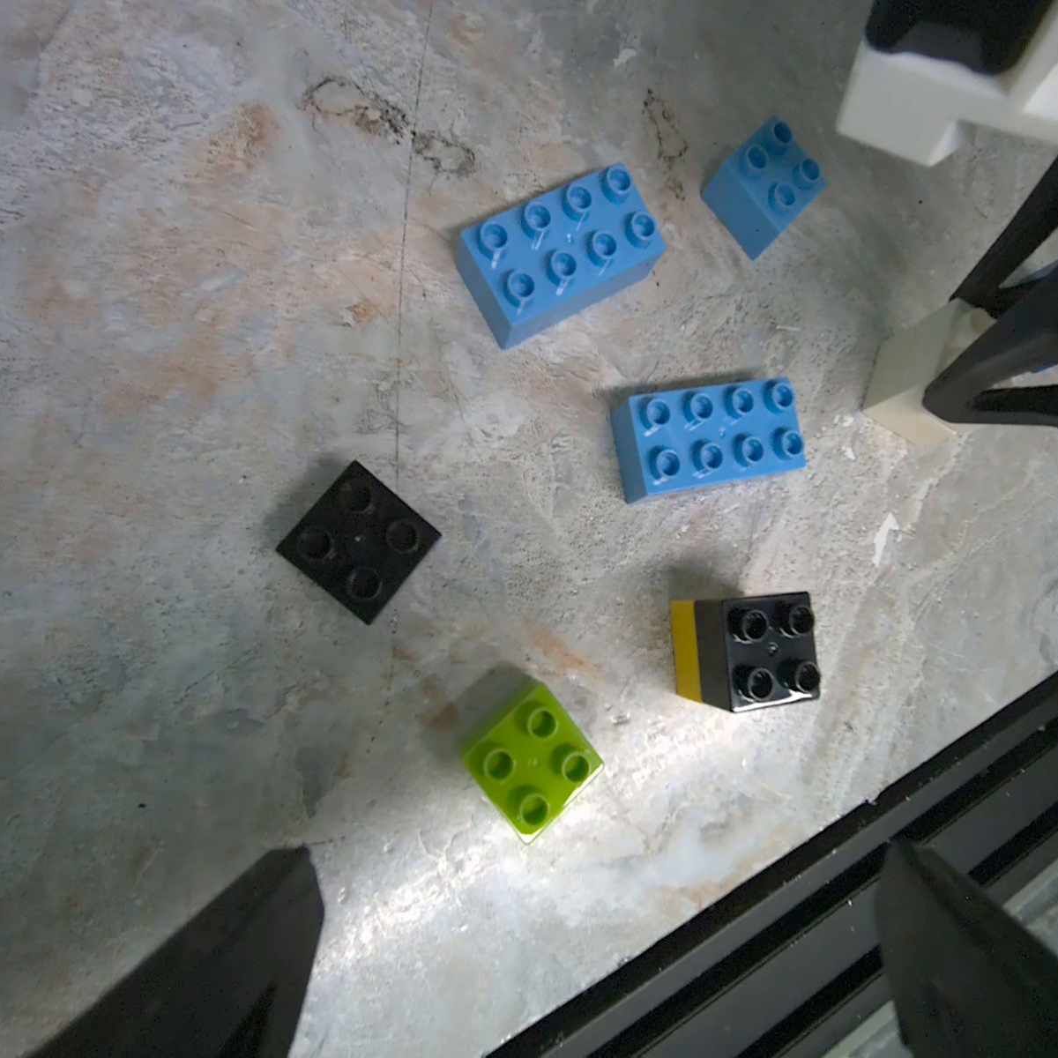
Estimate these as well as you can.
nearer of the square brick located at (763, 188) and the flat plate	The flat plate.
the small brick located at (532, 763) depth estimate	17.4 cm.
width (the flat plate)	3.2 cm.
